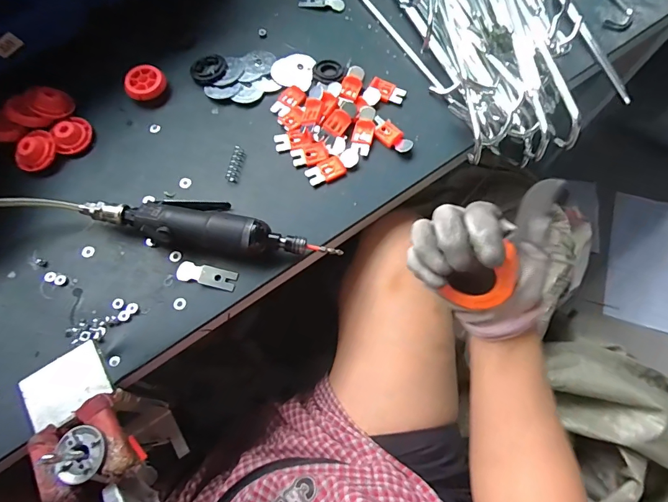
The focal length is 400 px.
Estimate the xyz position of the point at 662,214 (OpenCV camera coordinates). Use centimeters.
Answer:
(86.4, -9.6, 104.8)

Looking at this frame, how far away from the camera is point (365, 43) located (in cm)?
52.6

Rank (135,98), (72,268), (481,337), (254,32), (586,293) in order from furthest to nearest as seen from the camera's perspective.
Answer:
(586,293)
(254,32)
(135,98)
(72,268)
(481,337)

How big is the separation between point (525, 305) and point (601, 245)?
2.984ft

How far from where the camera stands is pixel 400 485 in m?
0.402

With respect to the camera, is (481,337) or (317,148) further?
(317,148)

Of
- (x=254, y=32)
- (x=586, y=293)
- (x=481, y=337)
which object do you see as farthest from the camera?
(x=586, y=293)

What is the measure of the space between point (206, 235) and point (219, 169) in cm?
10.4

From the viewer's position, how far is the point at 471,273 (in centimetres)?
32.4

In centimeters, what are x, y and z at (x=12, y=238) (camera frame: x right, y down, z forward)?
(-35.8, -1.3, 44.3)

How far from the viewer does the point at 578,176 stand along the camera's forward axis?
1031mm

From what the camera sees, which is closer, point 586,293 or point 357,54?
point 357,54

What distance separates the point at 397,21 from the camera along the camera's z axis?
53.7 centimetres

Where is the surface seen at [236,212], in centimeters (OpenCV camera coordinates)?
(-10.9, -4.4, 44.7)

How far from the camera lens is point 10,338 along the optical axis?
40.1cm

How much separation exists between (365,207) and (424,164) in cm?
9.1

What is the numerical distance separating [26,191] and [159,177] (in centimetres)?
15.0

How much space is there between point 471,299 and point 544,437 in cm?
13.7

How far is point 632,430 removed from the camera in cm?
63.4

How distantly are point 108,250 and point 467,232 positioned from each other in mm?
370

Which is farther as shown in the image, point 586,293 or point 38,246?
point 586,293

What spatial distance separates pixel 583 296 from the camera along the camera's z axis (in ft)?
3.355

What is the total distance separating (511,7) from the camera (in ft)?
1.524
